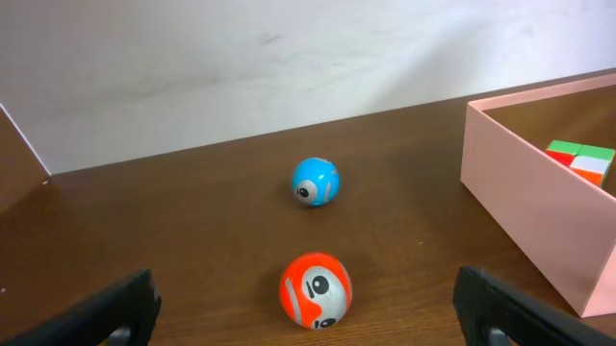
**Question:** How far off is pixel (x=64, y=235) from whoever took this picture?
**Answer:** Approximately 44.4 cm

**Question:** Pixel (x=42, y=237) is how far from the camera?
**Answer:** Approximately 44.9 cm

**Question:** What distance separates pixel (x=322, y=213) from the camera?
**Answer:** Approximately 37.9 cm

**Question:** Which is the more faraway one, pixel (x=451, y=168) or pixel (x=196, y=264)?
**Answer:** Pixel (x=451, y=168)

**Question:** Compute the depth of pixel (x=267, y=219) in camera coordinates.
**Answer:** Approximately 39.0 cm

